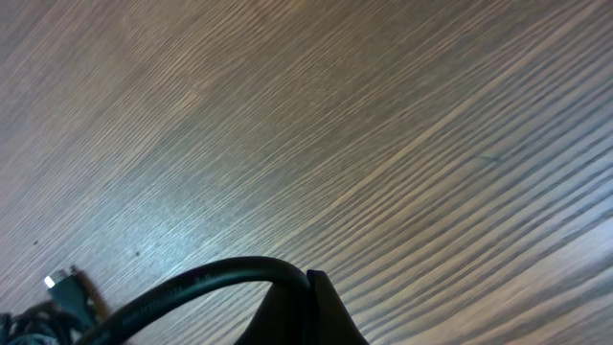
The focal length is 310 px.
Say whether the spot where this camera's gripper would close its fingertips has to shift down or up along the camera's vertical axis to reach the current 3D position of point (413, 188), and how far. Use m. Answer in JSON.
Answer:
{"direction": "up", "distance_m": 0.024}

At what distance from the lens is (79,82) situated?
0.26 metres

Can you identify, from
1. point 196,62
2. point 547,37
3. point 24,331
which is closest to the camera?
point 547,37

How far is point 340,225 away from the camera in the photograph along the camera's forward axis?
21.6cm

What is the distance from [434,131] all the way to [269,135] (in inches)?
4.40

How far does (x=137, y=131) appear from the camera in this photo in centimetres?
24.8

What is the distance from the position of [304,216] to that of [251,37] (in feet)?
0.44

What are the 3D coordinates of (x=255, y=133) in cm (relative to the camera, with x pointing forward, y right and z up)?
(22.7, -3.5, 2.8)

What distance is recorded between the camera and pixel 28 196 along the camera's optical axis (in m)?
0.28

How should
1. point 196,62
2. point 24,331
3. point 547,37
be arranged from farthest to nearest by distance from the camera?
point 24,331 > point 196,62 > point 547,37

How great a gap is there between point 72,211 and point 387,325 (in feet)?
0.89

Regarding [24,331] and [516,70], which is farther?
[24,331]

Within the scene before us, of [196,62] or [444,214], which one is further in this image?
[196,62]

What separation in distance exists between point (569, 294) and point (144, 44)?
0.34 meters

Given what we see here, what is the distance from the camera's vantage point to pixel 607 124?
18.0 centimetres

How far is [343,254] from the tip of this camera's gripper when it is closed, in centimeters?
12.7

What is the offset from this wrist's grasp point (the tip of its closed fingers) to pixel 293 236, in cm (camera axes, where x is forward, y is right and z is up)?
(12.9, -0.7, -1.1)

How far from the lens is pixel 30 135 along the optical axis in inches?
10.68

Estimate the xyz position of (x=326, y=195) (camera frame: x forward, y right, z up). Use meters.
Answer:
(0.218, 0.016, -0.017)

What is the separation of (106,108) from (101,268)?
0.442 feet

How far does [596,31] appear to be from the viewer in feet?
0.59

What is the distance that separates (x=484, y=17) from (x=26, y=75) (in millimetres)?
363

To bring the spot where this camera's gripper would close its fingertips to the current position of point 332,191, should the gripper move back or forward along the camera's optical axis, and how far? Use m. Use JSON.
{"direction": "forward", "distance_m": 0.122}

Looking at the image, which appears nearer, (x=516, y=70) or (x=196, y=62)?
(x=516, y=70)

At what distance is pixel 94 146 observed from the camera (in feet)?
0.84

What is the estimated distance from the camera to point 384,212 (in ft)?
0.69

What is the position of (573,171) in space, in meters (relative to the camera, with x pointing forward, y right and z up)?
(0.185, 0.162, 0.001)
